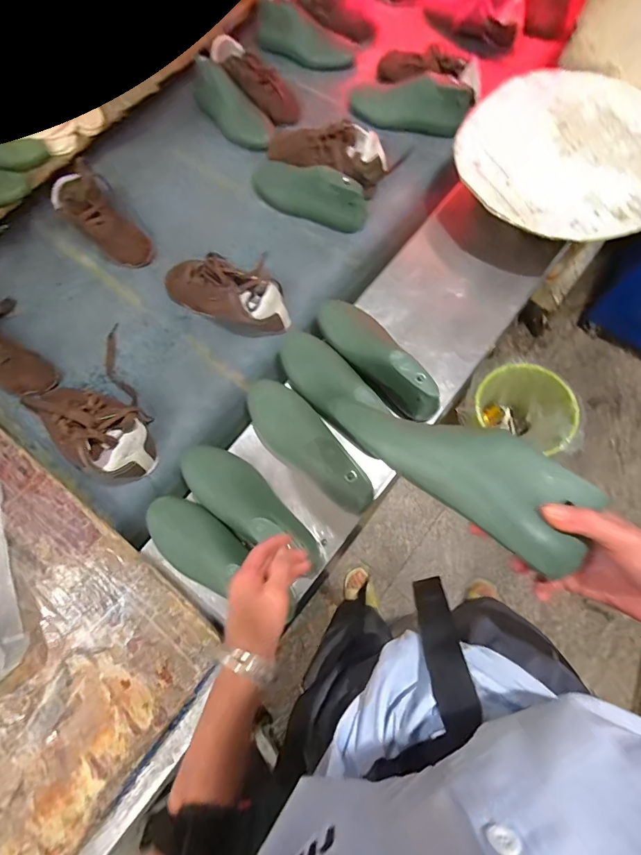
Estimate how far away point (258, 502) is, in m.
0.539
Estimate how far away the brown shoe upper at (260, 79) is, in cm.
88.5
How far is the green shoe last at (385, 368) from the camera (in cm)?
63.7
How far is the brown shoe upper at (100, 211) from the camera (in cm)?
79.5
